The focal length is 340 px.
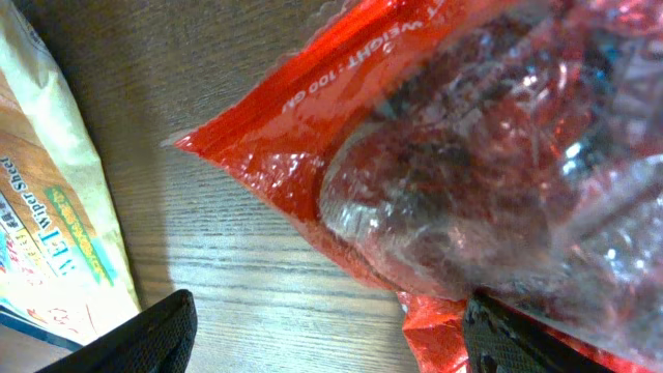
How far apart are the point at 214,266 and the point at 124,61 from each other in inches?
3.66

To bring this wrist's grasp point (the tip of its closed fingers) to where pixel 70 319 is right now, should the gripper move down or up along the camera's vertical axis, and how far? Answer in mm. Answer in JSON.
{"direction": "down", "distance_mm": 30}

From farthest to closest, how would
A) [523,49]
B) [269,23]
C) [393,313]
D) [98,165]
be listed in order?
[98,165] → [393,313] → [269,23] → [523,49]

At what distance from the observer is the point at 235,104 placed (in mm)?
113

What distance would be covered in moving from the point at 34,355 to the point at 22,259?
262mm

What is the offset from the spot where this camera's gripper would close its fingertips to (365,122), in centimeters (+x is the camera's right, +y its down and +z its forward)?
(1.1, -5.3, 0.2)

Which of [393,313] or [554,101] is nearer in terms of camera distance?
[554,101]

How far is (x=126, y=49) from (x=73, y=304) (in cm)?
11.8

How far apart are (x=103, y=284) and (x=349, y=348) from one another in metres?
0.117

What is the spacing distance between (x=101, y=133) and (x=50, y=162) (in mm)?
22

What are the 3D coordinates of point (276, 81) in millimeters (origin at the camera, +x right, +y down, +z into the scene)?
(-16, -32, 103)

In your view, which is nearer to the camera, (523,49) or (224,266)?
(523,49)

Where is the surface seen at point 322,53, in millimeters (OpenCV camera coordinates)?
(-2, -37, 95)

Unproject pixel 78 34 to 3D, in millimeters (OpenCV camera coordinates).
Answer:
(-99, -59, 131)

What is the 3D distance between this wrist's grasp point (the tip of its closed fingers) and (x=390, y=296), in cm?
3.6

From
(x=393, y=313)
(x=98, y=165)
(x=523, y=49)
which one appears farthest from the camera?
(x=98, y=165)

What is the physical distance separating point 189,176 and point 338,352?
9.8 cm

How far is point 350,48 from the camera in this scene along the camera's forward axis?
0.301 feet

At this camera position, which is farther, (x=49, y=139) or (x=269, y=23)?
(x=49, y=139)

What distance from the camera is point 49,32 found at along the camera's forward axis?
137 millimetres

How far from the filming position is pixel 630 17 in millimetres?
68

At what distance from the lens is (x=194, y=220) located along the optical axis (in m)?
0.148

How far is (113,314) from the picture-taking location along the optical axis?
165 millimetres

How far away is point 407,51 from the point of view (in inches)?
3.43

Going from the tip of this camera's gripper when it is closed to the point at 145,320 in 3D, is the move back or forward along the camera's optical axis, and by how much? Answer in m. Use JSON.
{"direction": "back", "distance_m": 0.022}

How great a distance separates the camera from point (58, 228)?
0.455 ft

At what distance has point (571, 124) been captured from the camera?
0.077m
